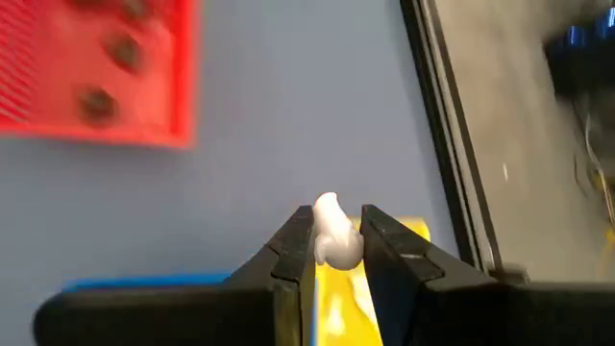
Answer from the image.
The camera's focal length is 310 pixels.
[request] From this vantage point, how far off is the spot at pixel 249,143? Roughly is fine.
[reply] approximately 28 centimeters
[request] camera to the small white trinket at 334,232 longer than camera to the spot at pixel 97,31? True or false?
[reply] false
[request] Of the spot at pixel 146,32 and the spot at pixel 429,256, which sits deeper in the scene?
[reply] the spot at pixel 146,32
